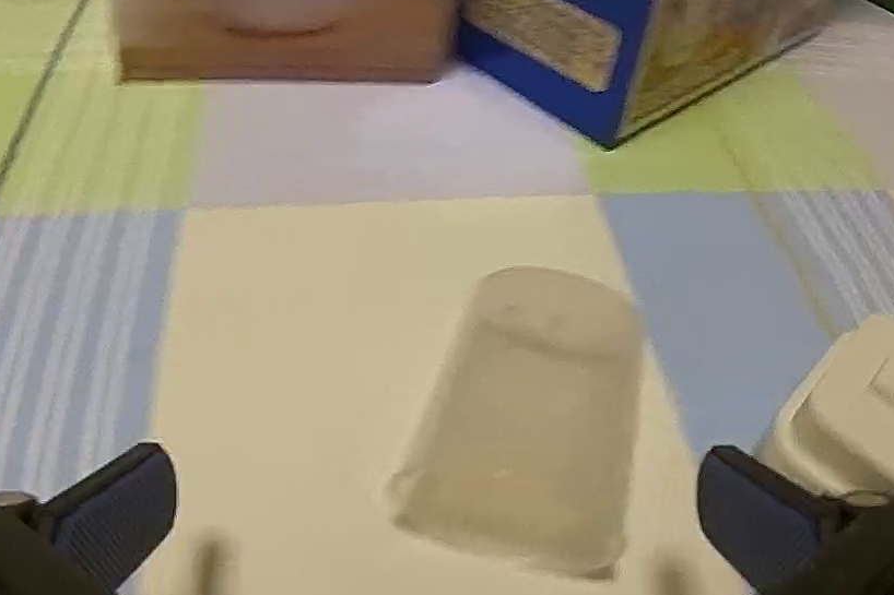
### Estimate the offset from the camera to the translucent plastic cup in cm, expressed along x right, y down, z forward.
(2.0, 5.6, 20.7)

